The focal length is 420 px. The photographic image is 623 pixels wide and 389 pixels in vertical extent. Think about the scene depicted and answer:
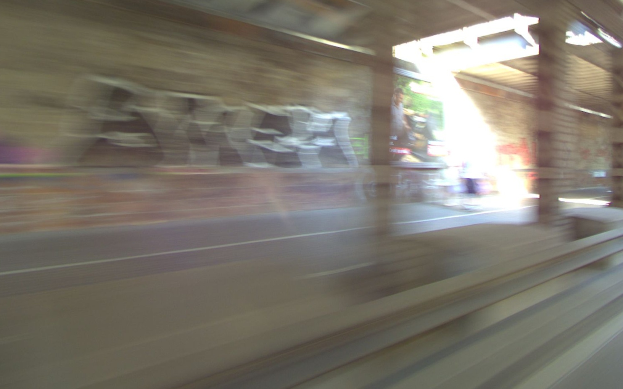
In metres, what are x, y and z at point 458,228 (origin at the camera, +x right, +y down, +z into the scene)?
(2.92, 0.64, 8.23)

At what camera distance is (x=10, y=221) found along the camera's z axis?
22.3 feet

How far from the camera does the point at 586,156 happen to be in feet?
73.9

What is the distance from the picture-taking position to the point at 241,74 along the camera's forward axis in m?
9.27

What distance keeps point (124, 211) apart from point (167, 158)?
1.25m

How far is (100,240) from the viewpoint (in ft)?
21.9

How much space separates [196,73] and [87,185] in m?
2.98

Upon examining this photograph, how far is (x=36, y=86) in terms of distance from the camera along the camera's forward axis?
6.99 m

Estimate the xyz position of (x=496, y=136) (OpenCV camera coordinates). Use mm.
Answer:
(7431, -2244, 16340)

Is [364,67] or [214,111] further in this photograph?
[214,111]

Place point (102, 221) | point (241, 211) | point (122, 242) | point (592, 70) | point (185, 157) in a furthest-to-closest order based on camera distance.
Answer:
1. point (592, 70)
2. point (241, 211)
3. point (185, 157)
4. point (102, 221)
5. point (122, 242)

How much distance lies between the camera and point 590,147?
75.0 feet

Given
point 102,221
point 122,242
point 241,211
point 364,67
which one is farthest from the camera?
point 241,211

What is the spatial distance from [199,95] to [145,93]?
1.08m

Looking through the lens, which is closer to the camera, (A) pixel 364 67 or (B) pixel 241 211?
(A) pixel 364 67

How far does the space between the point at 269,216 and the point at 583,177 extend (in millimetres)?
20196

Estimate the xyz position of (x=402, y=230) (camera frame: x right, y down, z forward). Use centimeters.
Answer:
(173, 66, 786)

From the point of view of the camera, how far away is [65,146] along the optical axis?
7.29 m

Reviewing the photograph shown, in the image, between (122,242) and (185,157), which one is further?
(185,157)

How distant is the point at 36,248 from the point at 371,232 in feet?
17.1

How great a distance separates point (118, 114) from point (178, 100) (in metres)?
1.17

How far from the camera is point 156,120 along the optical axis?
322 inches

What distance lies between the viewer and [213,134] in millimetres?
8957
